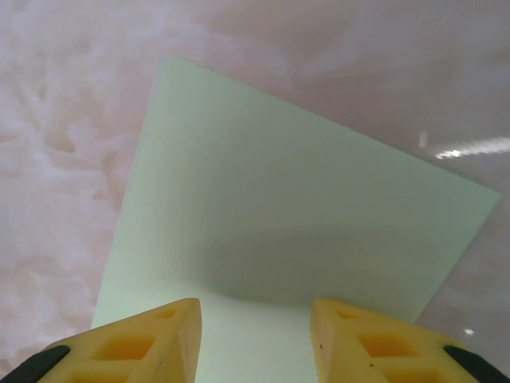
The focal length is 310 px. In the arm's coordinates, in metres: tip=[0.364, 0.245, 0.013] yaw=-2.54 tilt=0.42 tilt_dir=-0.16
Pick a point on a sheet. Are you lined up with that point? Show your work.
Sheet: at (295, 207)
Spot straight below the gripper: (261, 307)
Error right in the picture ≈ 0.010 m
Error up in the picture ≈ 0.033 m
Picture right, in the arm's axes = (cos(yaw), sin(yaw)) = (cos(-2.54), sin(-2.54)) = (-0.824, -0.566)
Picture up, in the arm's axes = (-sin(yaw), cos(yaw)) = (0.566, -0.824)
Move = error right × picture right + error up × picture up = 0.010 × (-0.824, -0.566) + 0.033 × (0.566, -0.824) = (0.010, -0.033) m
Target = tip + move = (0.364, 0.245) + (0.010, -0.033) = (0.374, 0.212) m
Length of the move = √(0.010² + (-0.033)²) = 0.034 m
Lined up (within 0.02 m)? 0.034 ≥ 0.02, so no
